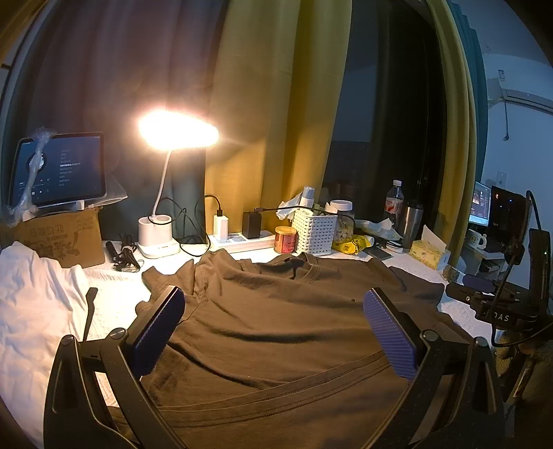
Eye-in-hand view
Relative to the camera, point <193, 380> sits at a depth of 18.8 cm.
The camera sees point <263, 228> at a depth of 64.4 cm.
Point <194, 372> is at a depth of 20.0 cm.
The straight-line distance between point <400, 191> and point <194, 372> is 80.9 cm.
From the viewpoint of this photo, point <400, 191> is 68.7 cm away.
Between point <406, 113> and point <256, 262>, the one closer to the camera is point <256, 262>.
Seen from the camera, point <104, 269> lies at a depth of 33.8 cm.
